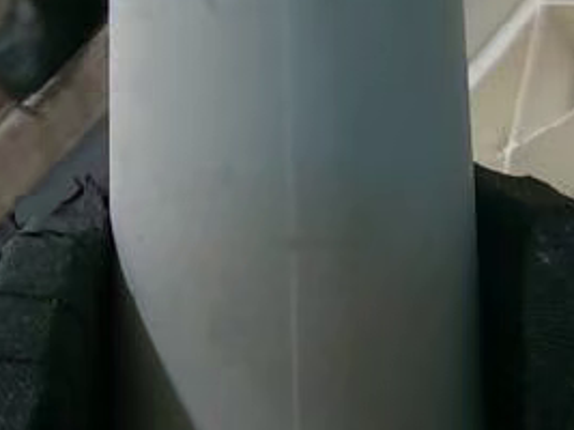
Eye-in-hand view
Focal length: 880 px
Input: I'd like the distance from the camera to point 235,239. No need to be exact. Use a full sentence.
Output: The image puts point 235,239 at a depth of 7 cm.
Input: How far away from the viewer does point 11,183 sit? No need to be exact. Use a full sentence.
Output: From the lens, point 11,183 is about 107 cm away.
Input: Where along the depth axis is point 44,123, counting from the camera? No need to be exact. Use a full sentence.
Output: From the look of it, point 44,123 is 107 cm from the camera.
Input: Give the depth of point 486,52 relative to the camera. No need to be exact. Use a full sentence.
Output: From the viewpoint of this photo, point 486,52 is 40 cm away.
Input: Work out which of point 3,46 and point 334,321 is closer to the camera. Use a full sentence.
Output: Comparing how far point 3,46 and point 334,321 are from the camera, the nearer is point 334,321.
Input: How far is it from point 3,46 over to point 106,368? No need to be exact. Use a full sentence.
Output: Measured point to point, point 3,46 and point 106,368 are 103 cm apart.
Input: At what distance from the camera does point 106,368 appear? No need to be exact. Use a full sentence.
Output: The scene depth at point 106,368 is 8 cm.
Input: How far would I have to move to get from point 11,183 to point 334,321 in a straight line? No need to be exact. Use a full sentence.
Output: Measured in 3D, the distance from point 11,183 to point 334,321 is 106 cm.
